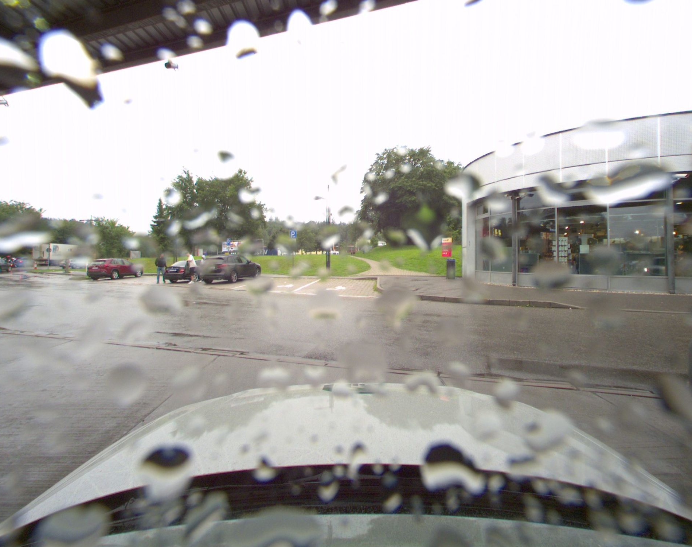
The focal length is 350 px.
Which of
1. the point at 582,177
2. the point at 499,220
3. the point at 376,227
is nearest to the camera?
the point at 582,177

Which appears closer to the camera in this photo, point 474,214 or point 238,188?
point 474,214

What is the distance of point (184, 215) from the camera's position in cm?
5347

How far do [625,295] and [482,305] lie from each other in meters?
4.66

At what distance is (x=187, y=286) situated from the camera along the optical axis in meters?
19.1

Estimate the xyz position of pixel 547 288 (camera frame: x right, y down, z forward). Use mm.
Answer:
(7102, 522, 12520)

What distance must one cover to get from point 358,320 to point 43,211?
301ft

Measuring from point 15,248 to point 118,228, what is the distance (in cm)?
1645

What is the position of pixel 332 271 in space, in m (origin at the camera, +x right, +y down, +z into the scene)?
(-0.96, -0.13, 24.54)

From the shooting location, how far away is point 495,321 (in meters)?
7.75

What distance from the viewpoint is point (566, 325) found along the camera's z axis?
7255 mm

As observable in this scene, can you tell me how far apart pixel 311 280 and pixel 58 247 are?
230ft

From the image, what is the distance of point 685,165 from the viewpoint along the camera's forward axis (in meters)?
10.3

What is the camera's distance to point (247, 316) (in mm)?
8825

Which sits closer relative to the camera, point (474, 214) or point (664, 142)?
point (664, 142)

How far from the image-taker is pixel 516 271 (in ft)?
45.0

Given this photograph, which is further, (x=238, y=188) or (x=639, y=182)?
(x=238, y=188)

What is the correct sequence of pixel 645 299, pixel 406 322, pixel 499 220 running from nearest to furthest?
1. pixel 406 322
2. pixel 645 299
3. pixel 499 220

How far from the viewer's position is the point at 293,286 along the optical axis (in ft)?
57.6

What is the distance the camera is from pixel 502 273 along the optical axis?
14612 millimetres

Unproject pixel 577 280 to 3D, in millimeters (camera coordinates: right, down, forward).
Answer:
(7954, 218, 12174)

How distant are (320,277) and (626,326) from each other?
15.8 meters

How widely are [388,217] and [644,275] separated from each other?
4253 cm
